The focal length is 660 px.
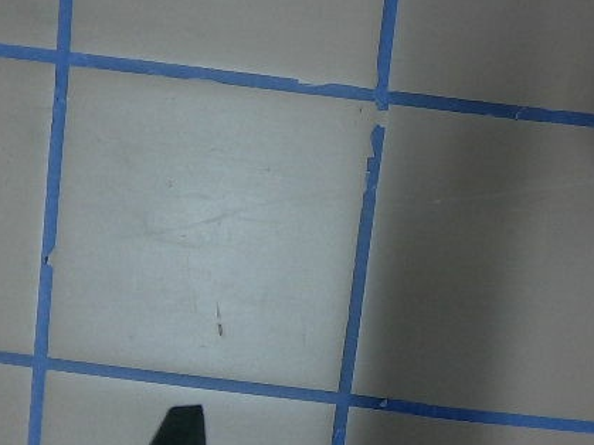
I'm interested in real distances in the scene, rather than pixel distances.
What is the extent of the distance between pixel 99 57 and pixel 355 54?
0.619ft

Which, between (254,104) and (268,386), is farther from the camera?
(268,386)

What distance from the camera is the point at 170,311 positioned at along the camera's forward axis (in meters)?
0.525

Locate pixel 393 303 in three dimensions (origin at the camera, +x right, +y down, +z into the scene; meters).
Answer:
(0.075, 0.063, 0.508)

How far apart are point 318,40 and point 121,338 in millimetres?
275

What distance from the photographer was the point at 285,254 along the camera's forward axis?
1.668ft

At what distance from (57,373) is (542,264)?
1.270 feet

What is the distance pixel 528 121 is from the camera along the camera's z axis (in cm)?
47.4

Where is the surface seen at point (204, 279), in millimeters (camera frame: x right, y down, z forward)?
(-70, 44, 518)

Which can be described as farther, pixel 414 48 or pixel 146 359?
pixel 146 359

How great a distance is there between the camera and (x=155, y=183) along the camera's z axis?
1.664ft

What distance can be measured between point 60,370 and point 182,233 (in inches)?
5.84

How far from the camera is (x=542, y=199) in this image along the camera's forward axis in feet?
1.586

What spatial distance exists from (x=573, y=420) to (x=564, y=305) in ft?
0.308

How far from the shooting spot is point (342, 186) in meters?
0.495

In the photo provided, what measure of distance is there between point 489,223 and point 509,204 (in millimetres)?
20

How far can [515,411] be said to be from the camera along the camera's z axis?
20.29 inches

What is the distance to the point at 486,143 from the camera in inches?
18.88

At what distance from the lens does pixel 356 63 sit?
0.477 meters

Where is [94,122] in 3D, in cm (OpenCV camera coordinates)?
(-15.1, -7.5, 50.3)

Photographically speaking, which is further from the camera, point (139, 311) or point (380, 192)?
point (139, 311)
